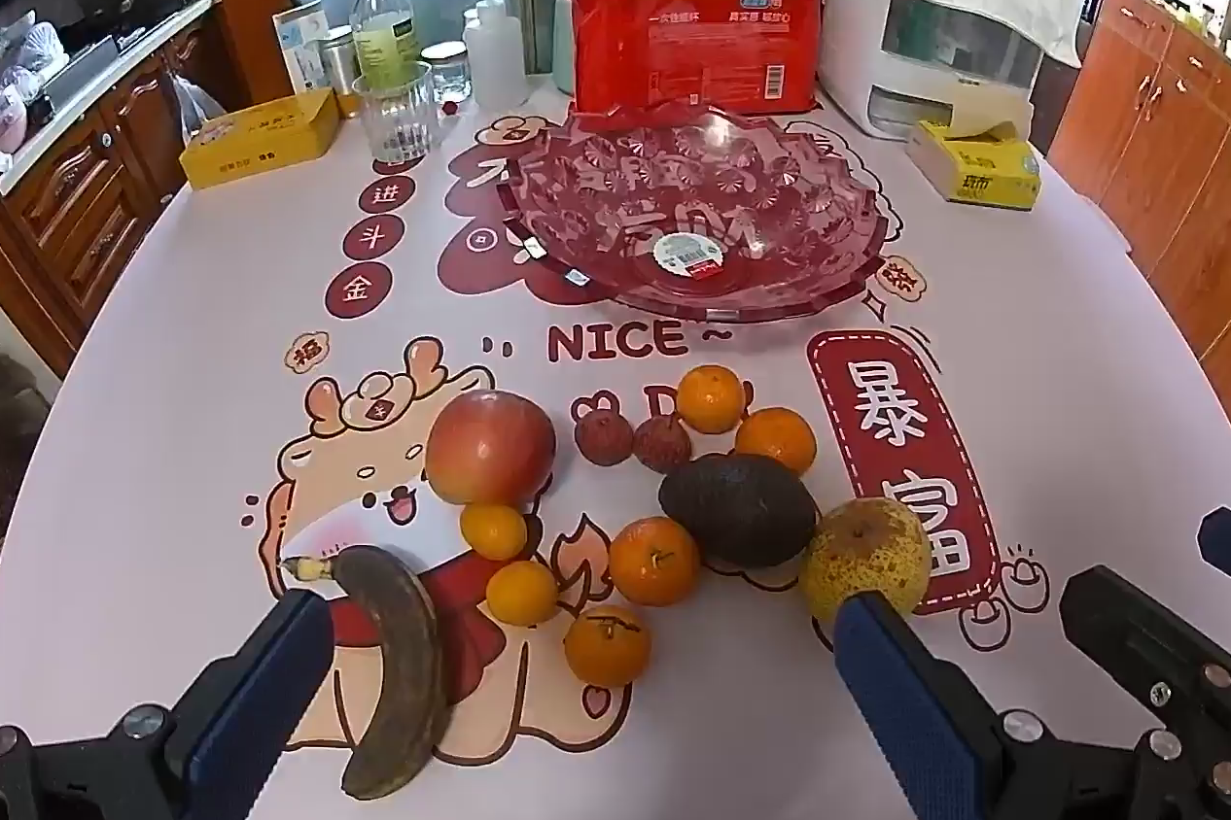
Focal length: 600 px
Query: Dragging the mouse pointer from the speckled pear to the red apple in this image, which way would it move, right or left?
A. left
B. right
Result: A
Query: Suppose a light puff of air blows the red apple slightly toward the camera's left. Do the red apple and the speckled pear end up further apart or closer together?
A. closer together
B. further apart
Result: B
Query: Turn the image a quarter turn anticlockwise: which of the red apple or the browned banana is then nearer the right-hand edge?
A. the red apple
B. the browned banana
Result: B
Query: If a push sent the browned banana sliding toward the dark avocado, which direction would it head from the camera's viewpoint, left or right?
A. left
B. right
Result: B
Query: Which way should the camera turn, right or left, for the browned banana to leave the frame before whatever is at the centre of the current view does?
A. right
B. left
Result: A
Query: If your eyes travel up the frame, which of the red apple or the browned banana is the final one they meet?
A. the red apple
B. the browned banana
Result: A
